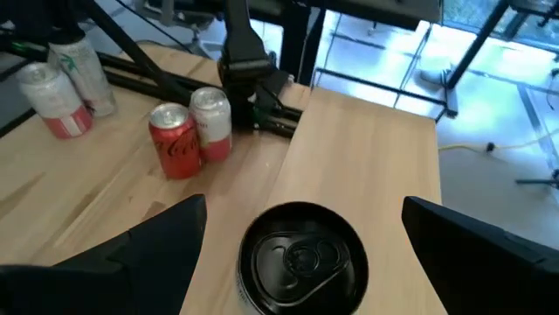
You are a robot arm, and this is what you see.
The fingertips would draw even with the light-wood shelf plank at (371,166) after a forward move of 23.7 centimeters.
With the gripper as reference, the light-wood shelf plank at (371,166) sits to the right.
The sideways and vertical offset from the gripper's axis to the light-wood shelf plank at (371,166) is 9.9 centimeters right and 8.2 centimeters down.
